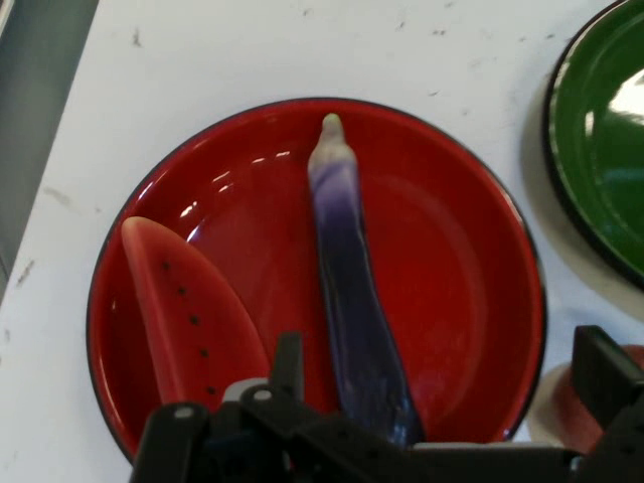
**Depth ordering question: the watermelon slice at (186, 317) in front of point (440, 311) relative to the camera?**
yes

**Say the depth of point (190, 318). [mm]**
294

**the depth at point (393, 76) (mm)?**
414

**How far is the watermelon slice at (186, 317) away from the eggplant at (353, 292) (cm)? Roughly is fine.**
9

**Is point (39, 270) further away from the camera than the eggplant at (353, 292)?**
yes

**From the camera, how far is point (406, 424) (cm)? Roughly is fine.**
30

